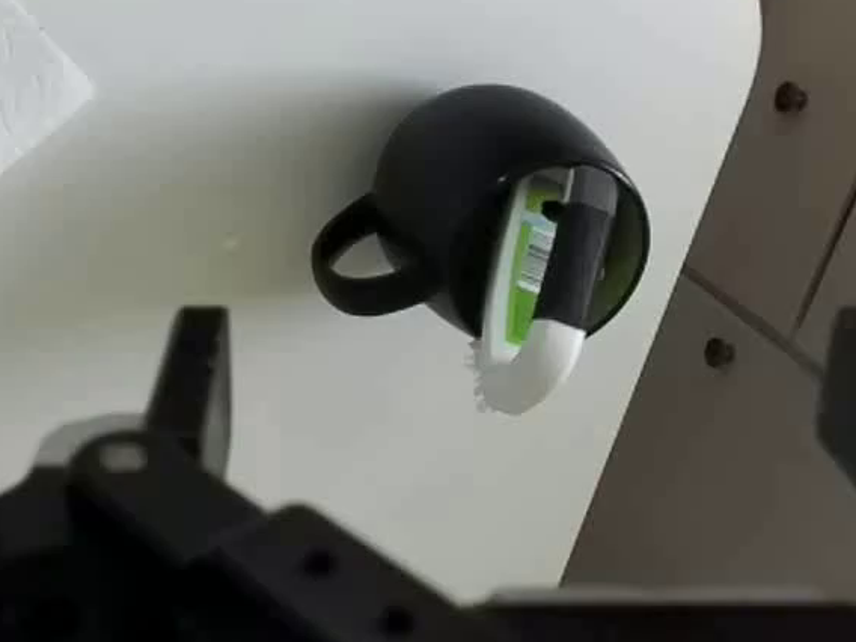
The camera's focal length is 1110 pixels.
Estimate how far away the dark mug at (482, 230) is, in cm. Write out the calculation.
Actual size ≈ 10.6 cm
Opposite edges: (465, 331), (508, 86)
Apparent size = √((508 − 465)² + (331 − 86)²) = 249 px
Depth = focal length × actual size / apparent size = 1110 × 10.6 / 249 = 47.3 cm
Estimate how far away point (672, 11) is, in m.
0.536
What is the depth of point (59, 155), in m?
0.481
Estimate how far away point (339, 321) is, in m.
0.556
